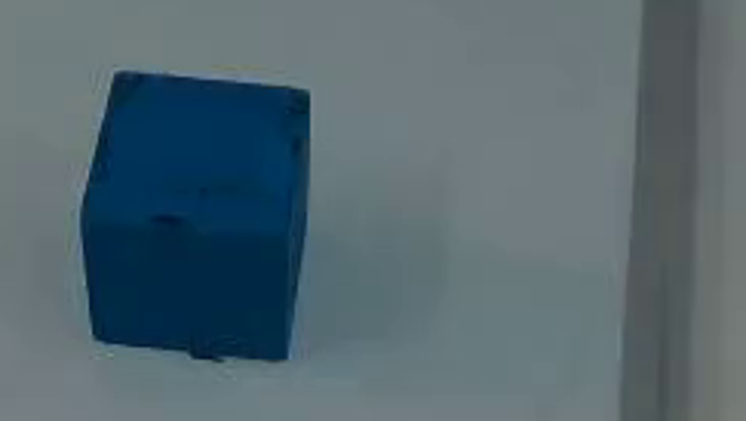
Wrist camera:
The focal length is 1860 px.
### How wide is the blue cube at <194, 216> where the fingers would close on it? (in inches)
about 2.0 in

